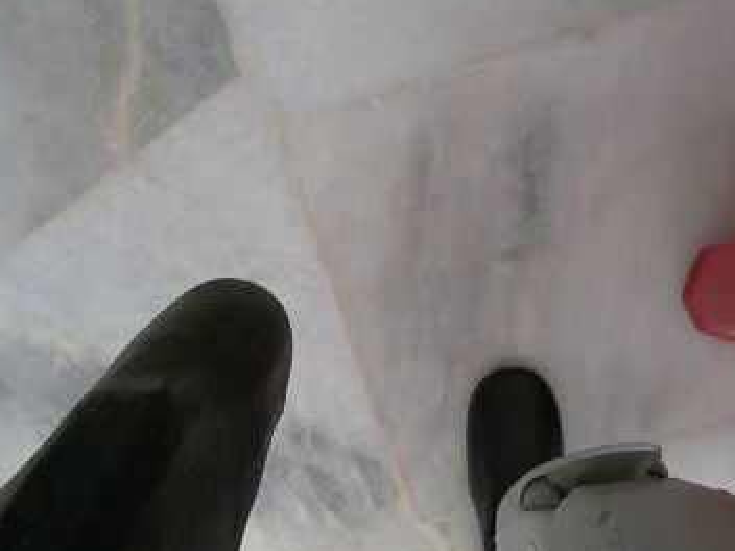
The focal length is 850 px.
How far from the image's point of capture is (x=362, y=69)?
63.8cm

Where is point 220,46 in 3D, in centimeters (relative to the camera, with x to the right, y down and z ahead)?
(-10.8, -16.9, 65.1)

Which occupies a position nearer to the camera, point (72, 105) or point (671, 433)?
point (671, 433)

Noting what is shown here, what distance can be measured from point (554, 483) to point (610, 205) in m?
0.323

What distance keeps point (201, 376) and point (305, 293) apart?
558 mm

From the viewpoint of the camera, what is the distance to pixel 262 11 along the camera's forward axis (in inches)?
25.49

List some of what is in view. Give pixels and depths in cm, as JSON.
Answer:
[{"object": "marble floor", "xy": [441, 124], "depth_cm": 63.1}]

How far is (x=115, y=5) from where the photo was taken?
66.2 centimetres

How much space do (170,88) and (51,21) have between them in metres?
0.101

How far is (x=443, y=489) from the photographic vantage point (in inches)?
24.76

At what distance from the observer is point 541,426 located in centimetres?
60.1

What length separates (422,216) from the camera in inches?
24.89

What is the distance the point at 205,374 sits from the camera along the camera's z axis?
0.284ft

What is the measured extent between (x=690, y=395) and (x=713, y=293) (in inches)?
3.63

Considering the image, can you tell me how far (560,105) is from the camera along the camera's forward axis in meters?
0.620

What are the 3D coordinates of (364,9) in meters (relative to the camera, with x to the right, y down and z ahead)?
(-0.003, -0.197, 0.638)
